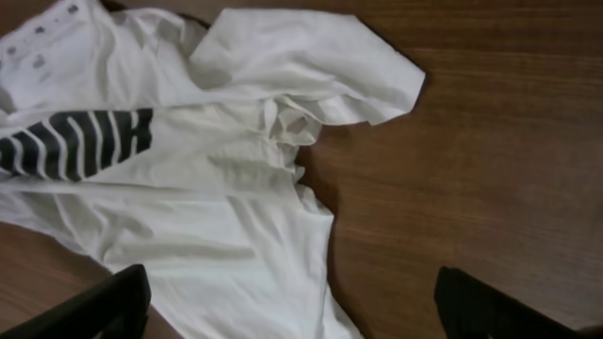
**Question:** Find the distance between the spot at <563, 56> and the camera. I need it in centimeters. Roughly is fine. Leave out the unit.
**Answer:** 18

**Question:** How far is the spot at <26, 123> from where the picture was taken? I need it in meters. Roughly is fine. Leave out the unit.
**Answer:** 0.35

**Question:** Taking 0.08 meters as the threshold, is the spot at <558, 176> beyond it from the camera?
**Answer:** Yep

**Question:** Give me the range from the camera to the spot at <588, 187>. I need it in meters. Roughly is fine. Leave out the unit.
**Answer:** 0.19

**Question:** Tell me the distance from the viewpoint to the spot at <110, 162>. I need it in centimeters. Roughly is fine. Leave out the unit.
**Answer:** 32

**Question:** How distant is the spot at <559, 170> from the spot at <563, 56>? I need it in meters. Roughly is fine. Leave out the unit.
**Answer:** 0.07

